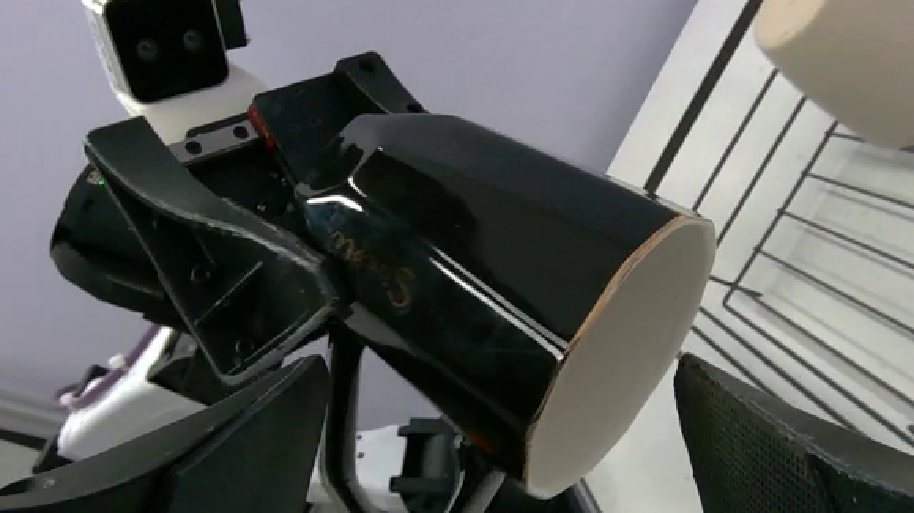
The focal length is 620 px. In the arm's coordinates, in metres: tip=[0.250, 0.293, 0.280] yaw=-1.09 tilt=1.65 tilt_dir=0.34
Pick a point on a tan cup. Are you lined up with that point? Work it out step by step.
Tan cup: pixel (895, 65)
Going straight down, the gripper lands at: (498, 353)
Error right in the picture ≈ 0.093 m
Error up in the picture ≈ 0.206 m
Picture right, in the arm's axes = (cos(yaw), sin(yaw)) = (cos(-1.09), sin(-1.09)) = (0.462, -0.887)
Picture up, in the arm's axes = (-sin(yaw), cos(yaw)) = (0.887, 0.462)
Move = error right * picture right + error up * picture up = 0.093 * (0.462, -0.887) + 0.206 * (0.887, 0.462) = (0.226, 0.013) m
Goal = tip + move = (0.250, 0.293) + (0.226, 0.013) = (0.476, 0.306) m
Length of the move = sqrt(0.226^2 + 0.013^2) = 0.226 m
Lined up (within 0.02 m)? 0.226 >= 0.02, so no
